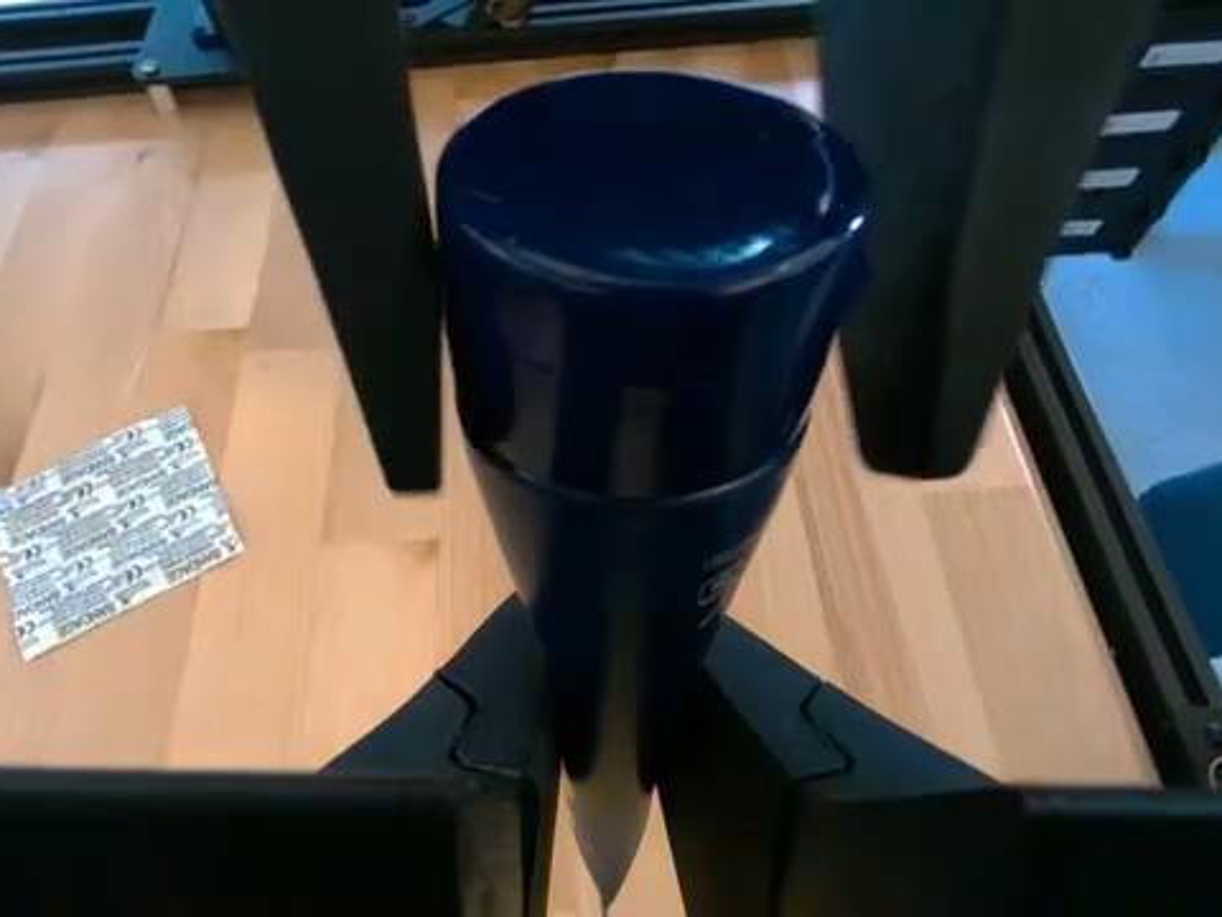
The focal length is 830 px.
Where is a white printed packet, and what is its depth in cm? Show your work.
Position in the image: (110, 526)
Opposite edges: (6, 578), (215, 478)
Apparent span = √((215 − 6)² + (578 − 478)²) = 232 px
True span ≈ 9.0 cm
Distance from the camera = focal length × true span / apparent span = 830 × 9.0 / 232 = 32.2 cm
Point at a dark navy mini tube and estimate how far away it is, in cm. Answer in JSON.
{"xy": [653, 192], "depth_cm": 5.3}
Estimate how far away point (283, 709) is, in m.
0.293
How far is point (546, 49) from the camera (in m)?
0.472
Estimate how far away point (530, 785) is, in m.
0.060
